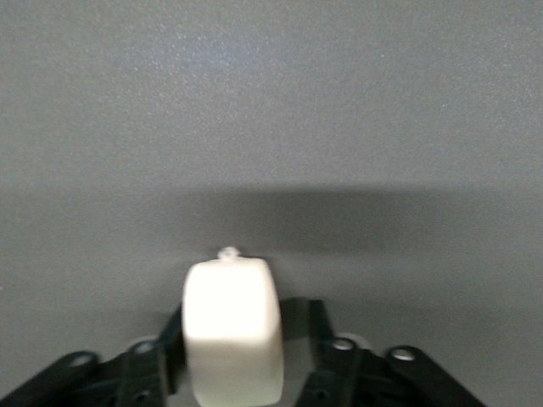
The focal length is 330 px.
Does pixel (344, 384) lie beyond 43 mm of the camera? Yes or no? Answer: yes
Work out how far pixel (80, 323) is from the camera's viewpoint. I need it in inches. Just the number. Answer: 6.3
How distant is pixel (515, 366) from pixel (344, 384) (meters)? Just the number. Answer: 0.128
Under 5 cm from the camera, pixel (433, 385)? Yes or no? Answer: no
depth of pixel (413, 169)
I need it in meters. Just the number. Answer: 0.146
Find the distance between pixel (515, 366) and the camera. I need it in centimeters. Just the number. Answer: 16.2
